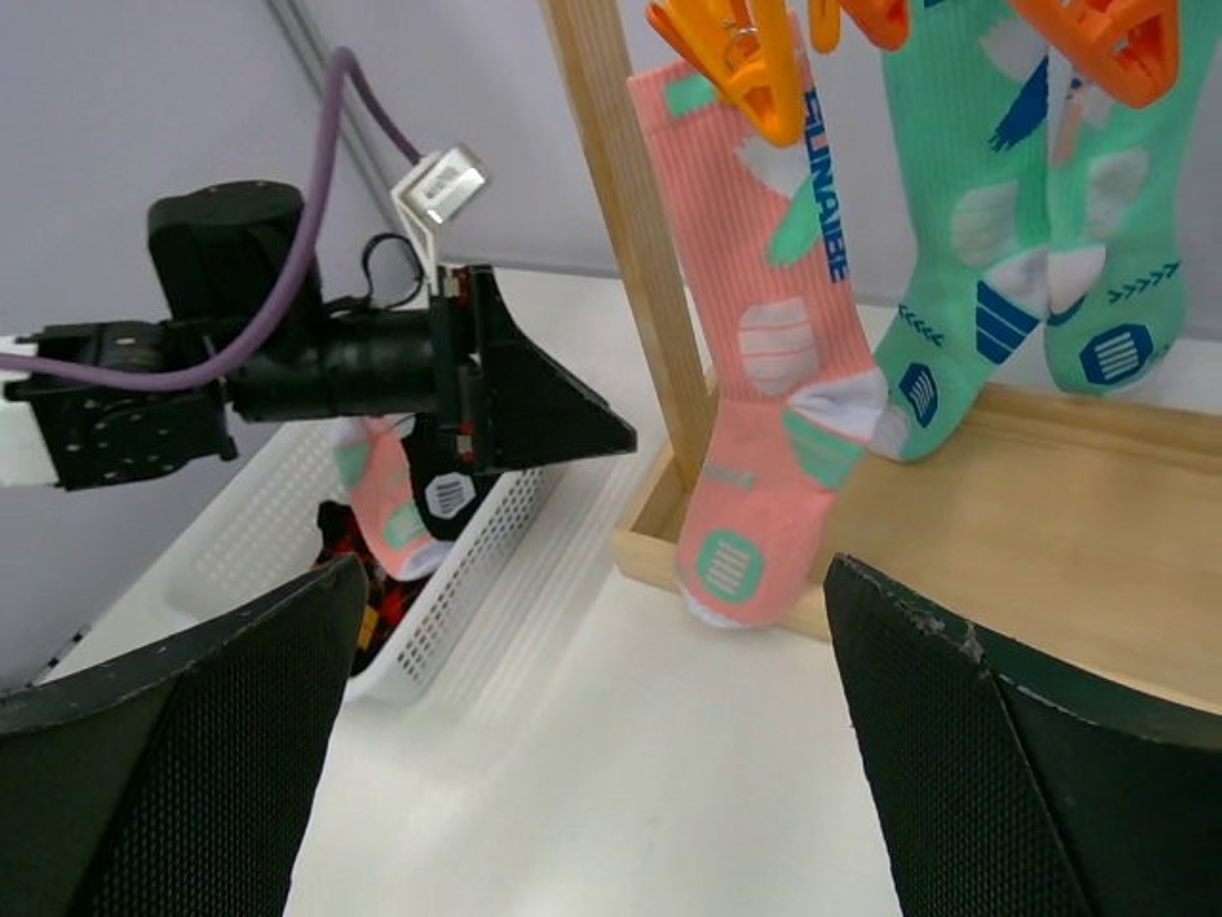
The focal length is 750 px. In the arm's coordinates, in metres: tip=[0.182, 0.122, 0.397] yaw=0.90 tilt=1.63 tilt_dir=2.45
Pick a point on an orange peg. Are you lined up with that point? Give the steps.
Orange peg: at (755, 67)
Where the gripper would land, going straight down: below the image
Error right in the image ≈ 0.062 m
Error up in the image ≈ 0.200 m
Image right, in the arm's axes = (cos(yaw), sin(yaw)) = (cos(0.90), sin(0.90)) = (0.622, 0.783)
Image up, in the arm's axes = (-sin(yaw), cos(yaw)) = (-0.783, 0.622)
Move = error right × image right + error up × image up = 0.062 × (0.622, 0.783) + 0.200 × (-0.783, 0.622) = (-0.118, 0.173) m
Target = tip + move = (0.182, 0.122) + (-0.118, 0.173) = (0.064, 0.295) m
Length of the move = √((-0.118)² + 0.173²) = 0.209 m
Lined up (within 0.02 m)? 0.209 ≥ 0.02, so no
